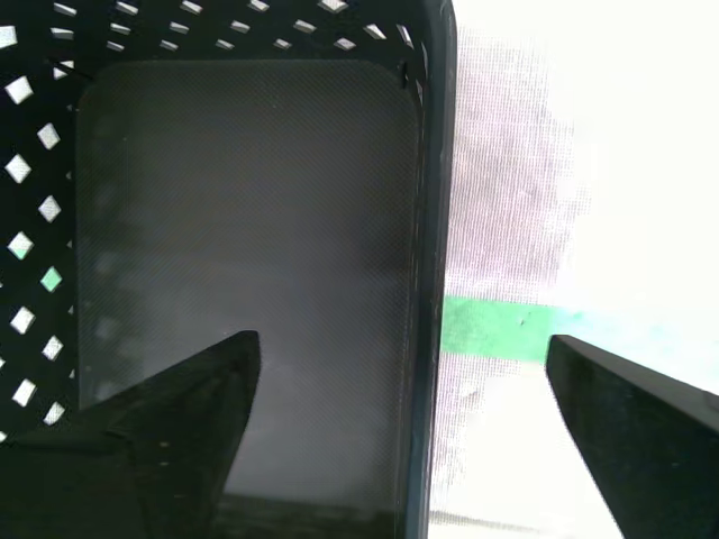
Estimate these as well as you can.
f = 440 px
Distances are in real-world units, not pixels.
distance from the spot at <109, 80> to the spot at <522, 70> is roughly 139 millimetres
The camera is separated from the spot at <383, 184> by 142 millimetres.
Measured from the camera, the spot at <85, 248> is 157 millimetres away.
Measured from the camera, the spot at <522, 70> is 134 millimetres away.
